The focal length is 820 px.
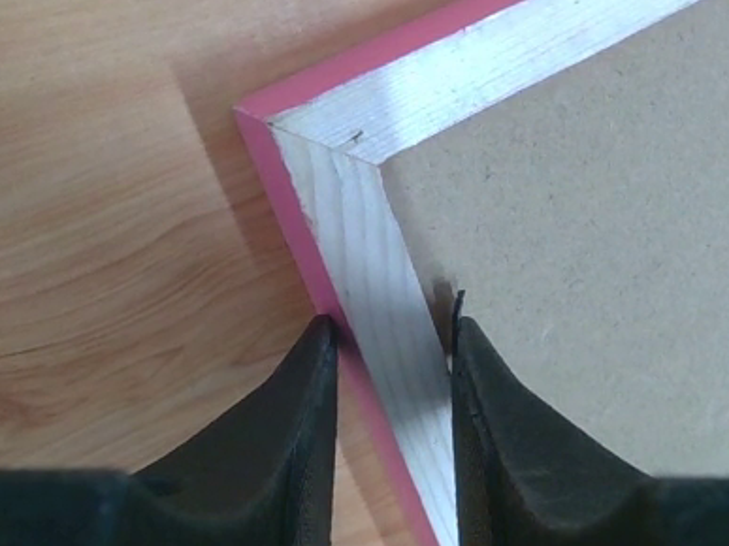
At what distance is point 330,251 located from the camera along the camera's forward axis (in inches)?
5.24

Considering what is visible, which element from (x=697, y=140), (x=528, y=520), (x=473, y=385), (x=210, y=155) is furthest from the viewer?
(x=697, y=140)

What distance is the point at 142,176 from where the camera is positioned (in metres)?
0.130

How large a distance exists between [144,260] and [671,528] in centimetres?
10.9

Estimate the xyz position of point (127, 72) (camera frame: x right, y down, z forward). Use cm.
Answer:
(-3.6, -3.1, 12.4)

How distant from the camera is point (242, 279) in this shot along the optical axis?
0.471ft

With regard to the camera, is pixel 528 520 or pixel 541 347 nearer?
pixel 528 520

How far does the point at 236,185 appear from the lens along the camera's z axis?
0.451 ft

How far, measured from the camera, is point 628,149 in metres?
0.157

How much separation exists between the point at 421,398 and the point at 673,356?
6.8 centimetres

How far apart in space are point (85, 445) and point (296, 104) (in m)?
0.068

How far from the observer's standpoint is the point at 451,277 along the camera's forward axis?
0.494 feet

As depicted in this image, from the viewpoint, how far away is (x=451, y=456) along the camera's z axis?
158mm

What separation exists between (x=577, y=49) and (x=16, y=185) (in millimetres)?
93

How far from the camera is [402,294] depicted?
0.143m

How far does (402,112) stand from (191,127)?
34 mm

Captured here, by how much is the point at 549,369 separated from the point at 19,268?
0.102m

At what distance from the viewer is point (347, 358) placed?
0.147 meters

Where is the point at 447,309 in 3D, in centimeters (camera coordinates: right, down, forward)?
(1.6, 0.7, 15.2)

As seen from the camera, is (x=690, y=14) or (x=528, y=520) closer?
(x=528, y=520)

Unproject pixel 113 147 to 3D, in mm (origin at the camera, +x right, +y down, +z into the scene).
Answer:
(-39, -20, 127)

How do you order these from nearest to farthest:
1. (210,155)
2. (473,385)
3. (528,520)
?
(528,520) < (473,385) < (210,155)

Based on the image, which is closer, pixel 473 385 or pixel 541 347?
pixel 473 385
